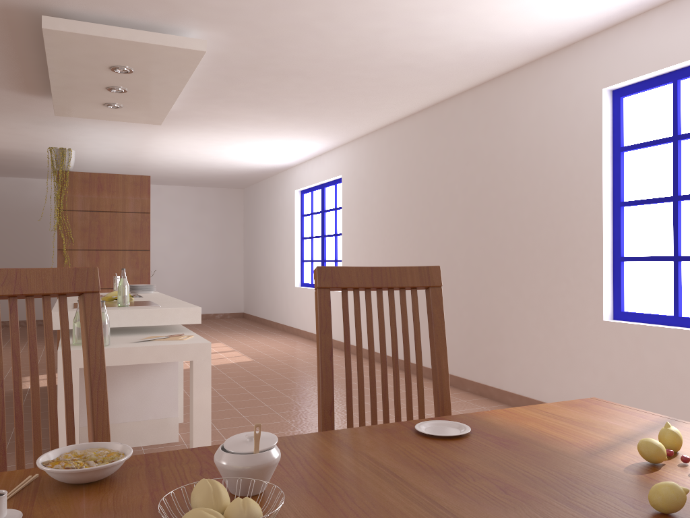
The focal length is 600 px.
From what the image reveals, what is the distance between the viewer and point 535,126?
4.24 metres

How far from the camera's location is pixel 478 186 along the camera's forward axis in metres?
4.84

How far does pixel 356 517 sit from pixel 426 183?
16.2 ft

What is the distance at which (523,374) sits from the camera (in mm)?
4341

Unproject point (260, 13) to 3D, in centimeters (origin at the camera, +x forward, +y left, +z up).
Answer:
(343, 49, 141)

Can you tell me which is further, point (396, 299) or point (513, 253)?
point (396, 299)

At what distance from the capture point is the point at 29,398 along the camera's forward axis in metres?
4.70

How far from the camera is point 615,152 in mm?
3713

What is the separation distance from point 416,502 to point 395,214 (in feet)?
17.6

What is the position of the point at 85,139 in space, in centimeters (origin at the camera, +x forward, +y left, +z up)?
(692, 300, 138)

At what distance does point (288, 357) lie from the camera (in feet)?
22.0

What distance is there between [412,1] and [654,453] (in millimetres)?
2880

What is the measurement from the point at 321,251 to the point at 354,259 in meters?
1.28

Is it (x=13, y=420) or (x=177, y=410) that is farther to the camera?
(x=13, y=420)

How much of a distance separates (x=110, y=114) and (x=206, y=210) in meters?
6.15

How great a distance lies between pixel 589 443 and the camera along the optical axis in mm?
1093

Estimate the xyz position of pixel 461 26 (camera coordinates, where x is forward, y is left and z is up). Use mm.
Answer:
(3624, -705, 1408)

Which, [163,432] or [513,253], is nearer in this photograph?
[163,432]

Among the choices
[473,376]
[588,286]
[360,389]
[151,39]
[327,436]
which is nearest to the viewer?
[327,436]

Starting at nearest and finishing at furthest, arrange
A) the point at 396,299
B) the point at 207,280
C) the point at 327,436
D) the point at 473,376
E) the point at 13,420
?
the point at 327,436 < the point at 13,420 < the point at 473,376 < the point at 396,299 < the point at 207,280

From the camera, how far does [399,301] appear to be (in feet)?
19.8

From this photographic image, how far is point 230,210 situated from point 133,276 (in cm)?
531

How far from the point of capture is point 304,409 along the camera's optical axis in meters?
4.36
